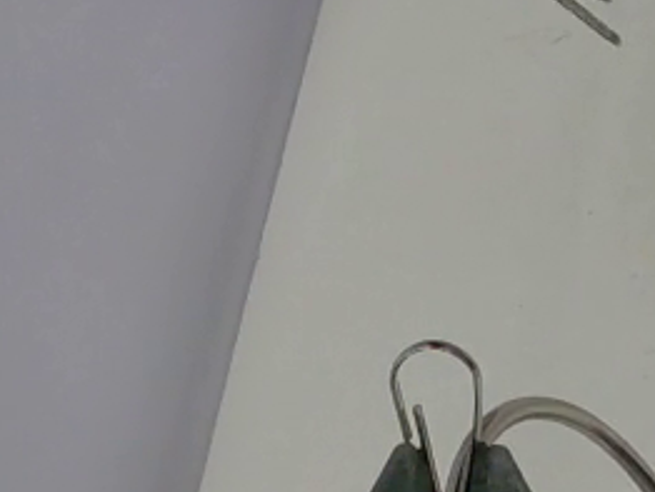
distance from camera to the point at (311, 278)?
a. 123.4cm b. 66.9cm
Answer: b.
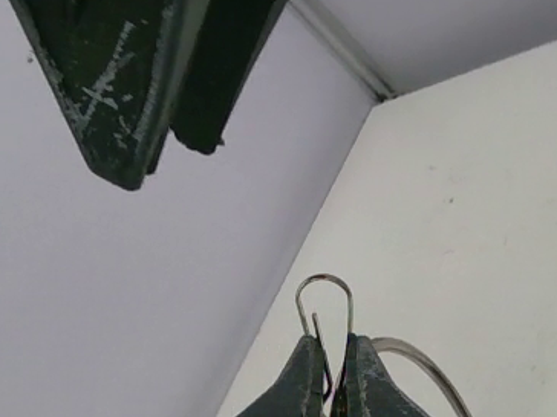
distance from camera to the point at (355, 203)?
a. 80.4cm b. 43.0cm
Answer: a.
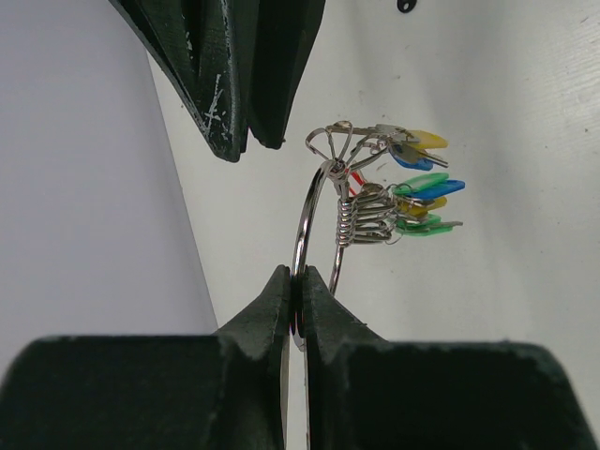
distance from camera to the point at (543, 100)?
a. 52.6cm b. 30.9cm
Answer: b.
